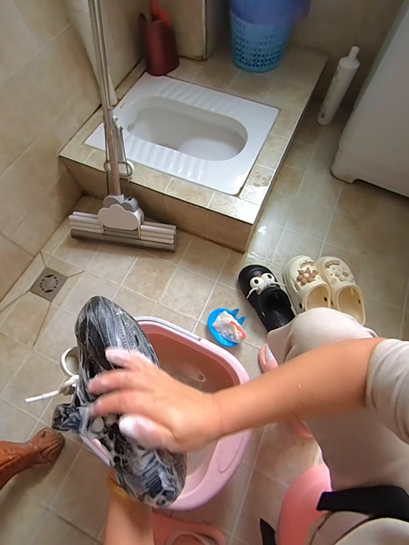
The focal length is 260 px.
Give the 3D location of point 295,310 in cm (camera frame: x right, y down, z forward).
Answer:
(29.5, 12.2, 83.8)

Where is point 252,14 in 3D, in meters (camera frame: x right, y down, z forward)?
(0.165, -0.887, 0.888)

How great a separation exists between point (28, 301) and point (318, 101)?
143.9 cm

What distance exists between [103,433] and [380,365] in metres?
0.318

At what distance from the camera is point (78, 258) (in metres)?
0.935

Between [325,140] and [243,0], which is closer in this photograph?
[243,0]

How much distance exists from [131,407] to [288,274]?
0.698 m

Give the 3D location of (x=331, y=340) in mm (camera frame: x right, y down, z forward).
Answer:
(174, 93, 354)

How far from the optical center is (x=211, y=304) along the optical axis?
0.860 m

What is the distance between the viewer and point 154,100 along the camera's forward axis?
98.4cm

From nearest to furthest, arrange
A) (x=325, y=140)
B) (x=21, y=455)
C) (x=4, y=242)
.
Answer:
(x=21, y=455) → (x=4, y=242) → (x=325, y=140)

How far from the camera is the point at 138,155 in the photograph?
0.877 meters

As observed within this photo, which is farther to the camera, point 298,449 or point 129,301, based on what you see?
point 129,301

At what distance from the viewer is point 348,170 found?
3.290 feet

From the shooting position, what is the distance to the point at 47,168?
2.810 ft

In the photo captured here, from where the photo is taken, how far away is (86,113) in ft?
2.980

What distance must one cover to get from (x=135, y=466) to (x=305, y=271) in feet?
2.365

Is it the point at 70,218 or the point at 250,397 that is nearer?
the point at 250,397

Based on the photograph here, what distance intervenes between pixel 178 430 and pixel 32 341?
30.27 inches

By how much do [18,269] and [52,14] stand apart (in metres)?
0.750

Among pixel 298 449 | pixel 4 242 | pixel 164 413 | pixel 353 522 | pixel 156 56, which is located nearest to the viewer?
pixel 164 413

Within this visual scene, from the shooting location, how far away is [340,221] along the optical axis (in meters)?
0.958

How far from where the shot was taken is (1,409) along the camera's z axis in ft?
2.476
